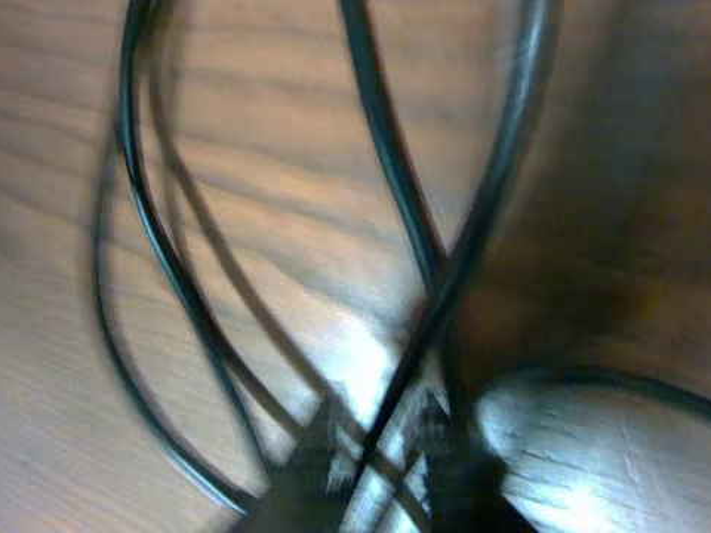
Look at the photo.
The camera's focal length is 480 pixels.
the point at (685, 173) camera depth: 0.086m
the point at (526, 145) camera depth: 0.097m
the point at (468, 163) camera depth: 0.102m
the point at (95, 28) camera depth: 0.142m
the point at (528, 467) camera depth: 0.106m
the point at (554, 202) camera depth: 0.096m
